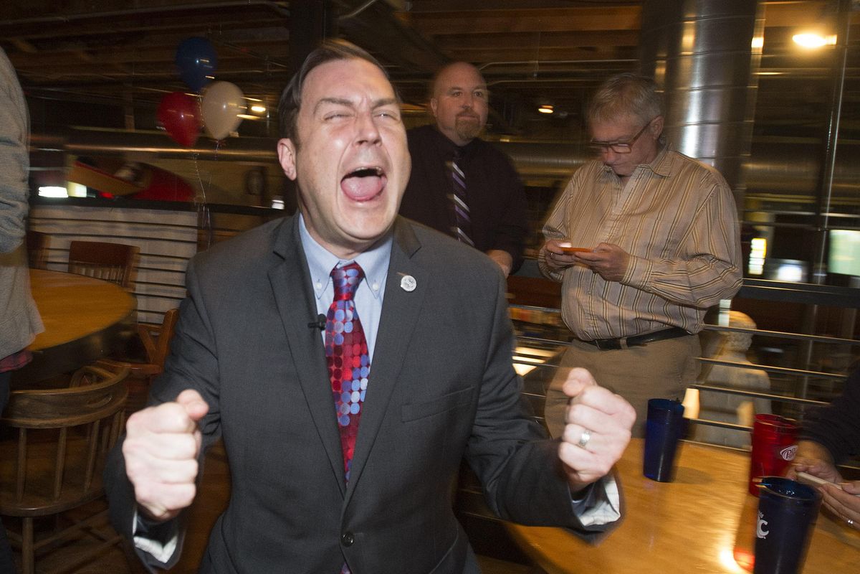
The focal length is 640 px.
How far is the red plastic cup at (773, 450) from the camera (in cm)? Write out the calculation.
Edges: (768, 414), (757, 495)
Real size ≈ 17.8 cm
Apparent size = √((768 - 757)² + (495 - 414)²) = 82 px
Depth = focal length · real size / apparent size = 640 · 17.8 / 82 = 138.9 cm
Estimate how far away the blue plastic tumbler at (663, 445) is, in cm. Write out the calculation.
Edges: (668, 399), (658, 482)
Real size ≈ 18.4 cm
Apparent size = √((668 - 658)² + (482 - 399)²) = 84 px
Depth = focal length · real size / apparent size = 640 · 18.4 / 84 = 140.2 cm
